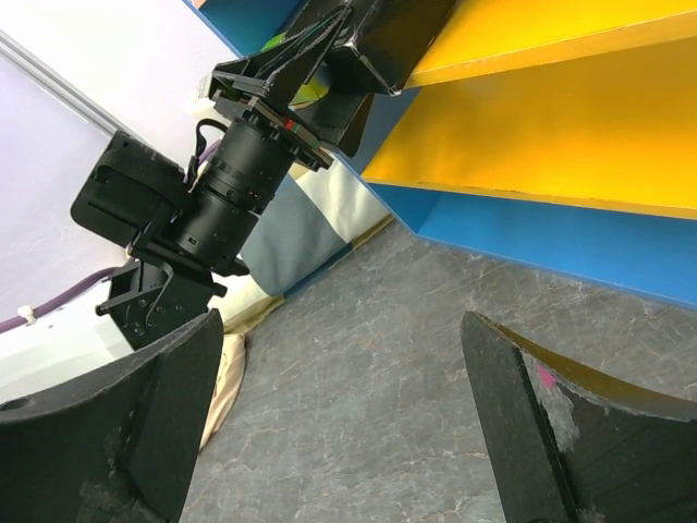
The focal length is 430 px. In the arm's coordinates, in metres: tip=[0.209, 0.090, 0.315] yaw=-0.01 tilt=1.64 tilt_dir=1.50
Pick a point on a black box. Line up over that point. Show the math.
Black box: at (388, 35)
Where the gripper would land: (607, 513)
Gap right in the image ≈ 0.043 m (measured parallel to the ground, though from here the point appears left of the landing spot)
Gap up in the image ≈ 0.214 m
Image right, in the arm's axes = (cos(yaw), sin(yaw)) = (cos(-0.01), sin(-0.01)) = (1.000, -0.010)
Image up, in the arm's axes = (-sin(yaw), cos(yaw)) = (0.010, 1.000)
Move = gap right × image right + gap up × image up = 0.043 × (1.000, -0.010) + 0.214 × (0.010, 1.000) = (0.045, 0.214) m
New position = tip + move = (0.209, 0.090) + (0.045, 0.214) = (0.254, 0.304) m
Distance to move = √(0.045² + 0.214²) = 0.219 m
Lined up already (within 0.02 m)? 0.219 ≥ 0.02, so no
